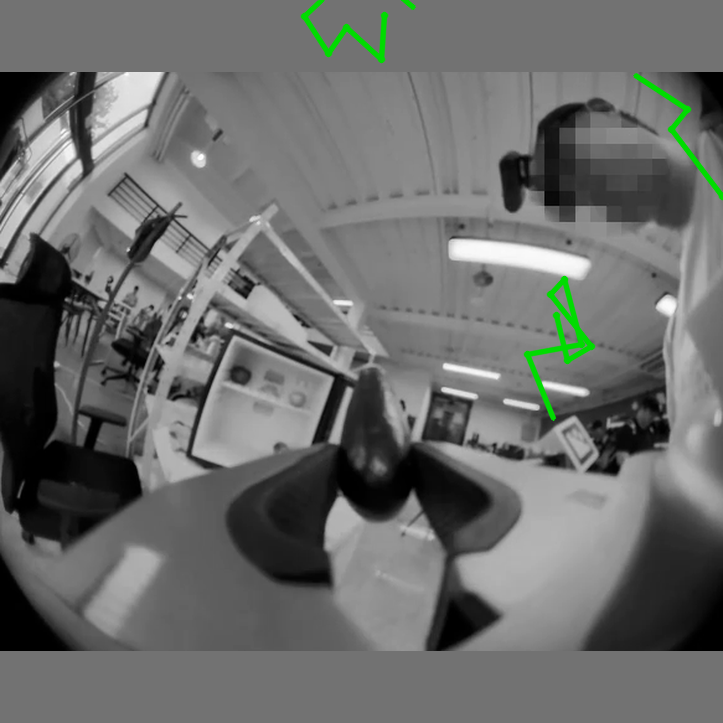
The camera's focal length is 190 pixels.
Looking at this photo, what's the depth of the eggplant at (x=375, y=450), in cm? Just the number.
11

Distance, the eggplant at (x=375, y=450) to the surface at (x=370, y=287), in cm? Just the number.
295

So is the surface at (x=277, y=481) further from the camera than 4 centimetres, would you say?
Yes.

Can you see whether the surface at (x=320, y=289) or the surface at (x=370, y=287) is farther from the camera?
surface at (x=370, y=287)

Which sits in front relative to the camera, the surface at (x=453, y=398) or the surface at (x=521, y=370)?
surface at (x=521, y=370)

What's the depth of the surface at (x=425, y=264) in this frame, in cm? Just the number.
196

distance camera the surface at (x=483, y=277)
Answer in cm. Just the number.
138

